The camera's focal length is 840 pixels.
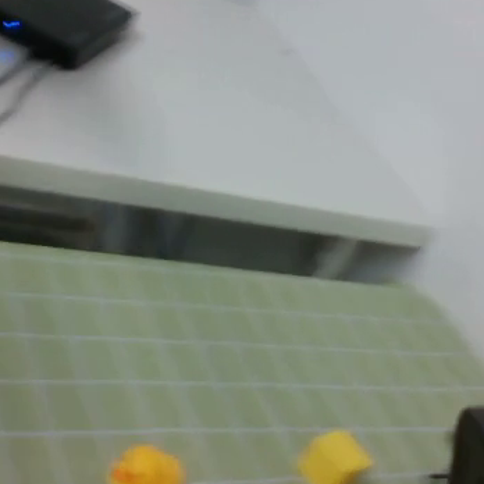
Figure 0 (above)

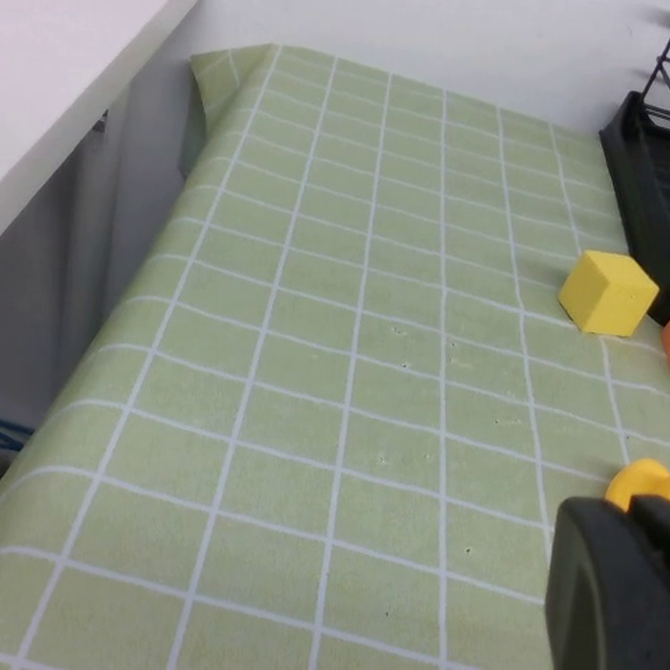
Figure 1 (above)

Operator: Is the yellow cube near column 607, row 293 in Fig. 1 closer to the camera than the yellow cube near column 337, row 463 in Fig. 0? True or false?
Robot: true
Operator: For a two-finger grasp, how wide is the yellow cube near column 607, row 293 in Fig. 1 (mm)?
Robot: 49
